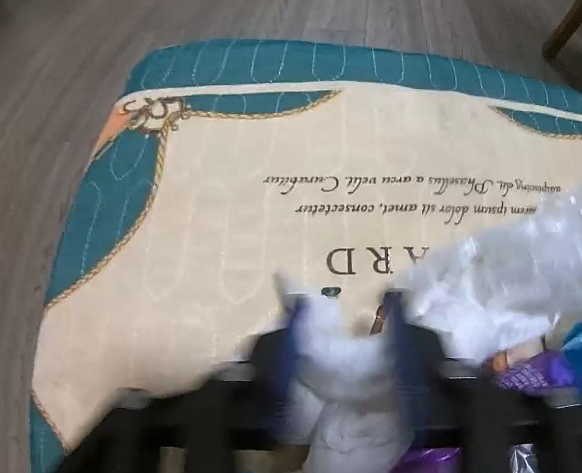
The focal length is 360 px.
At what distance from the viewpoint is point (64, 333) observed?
14.7 centimetres

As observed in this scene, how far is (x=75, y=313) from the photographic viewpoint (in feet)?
0.50

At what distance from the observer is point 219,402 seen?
7.3cm

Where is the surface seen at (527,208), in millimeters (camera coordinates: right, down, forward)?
(128, -14, 162)

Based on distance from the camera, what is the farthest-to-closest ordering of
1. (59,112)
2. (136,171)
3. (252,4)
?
(252,4) > (59,112) > (136,171)

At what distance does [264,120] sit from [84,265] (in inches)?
4.91

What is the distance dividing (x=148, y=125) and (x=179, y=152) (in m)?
0.03

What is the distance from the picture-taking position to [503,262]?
4.67 inches

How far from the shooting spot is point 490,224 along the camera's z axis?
0.16 meters

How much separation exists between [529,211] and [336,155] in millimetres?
111

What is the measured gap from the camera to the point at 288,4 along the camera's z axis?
0.63 m

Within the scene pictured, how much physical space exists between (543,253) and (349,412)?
3.72 inches

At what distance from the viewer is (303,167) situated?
178 mm

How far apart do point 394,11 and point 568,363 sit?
73.1 cm

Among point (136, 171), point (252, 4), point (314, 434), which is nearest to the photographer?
point (314, 434)

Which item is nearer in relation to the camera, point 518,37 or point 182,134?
point 182,134

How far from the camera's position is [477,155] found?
176 millimetres

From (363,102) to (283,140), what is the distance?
2.08 inches

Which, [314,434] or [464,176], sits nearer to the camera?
[314,434]

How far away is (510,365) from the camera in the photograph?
113mm

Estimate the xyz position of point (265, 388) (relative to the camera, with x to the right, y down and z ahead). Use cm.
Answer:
(-0.7, 3.7, 8.0)

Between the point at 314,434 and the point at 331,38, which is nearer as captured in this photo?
the point at 314,434

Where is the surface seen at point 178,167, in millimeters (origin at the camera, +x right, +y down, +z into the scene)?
(-61, -36, 182)
